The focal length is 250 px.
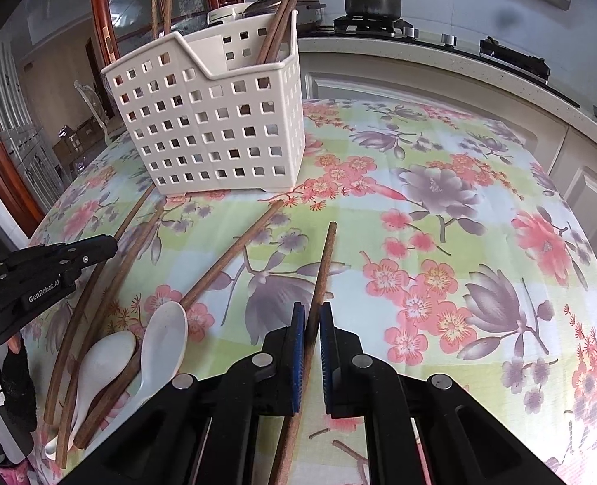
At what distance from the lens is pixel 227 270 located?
0.168 metres

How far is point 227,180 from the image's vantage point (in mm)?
210

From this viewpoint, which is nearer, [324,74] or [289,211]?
[289,211]

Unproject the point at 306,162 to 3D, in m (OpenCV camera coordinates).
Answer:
(0.007, -0.080, 0.245)

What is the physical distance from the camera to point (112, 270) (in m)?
0.181

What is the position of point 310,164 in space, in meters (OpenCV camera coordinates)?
(0.012, -0.076, 0.240)

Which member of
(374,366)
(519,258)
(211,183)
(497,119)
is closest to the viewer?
(374,366)

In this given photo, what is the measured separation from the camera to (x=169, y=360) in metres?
0.112

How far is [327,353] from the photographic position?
85 mm

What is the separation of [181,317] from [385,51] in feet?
1.967

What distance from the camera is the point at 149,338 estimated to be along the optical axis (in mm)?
119

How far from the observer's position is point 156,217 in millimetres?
216

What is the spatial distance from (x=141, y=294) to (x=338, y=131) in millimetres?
270

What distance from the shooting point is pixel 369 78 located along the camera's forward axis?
0.517m

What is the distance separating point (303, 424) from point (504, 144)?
413 mm

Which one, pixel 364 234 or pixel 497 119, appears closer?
pixel 364 234

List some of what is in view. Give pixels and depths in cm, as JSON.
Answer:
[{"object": "round table", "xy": [475, 233], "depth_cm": 16.5}]

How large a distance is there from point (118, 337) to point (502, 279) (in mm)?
269
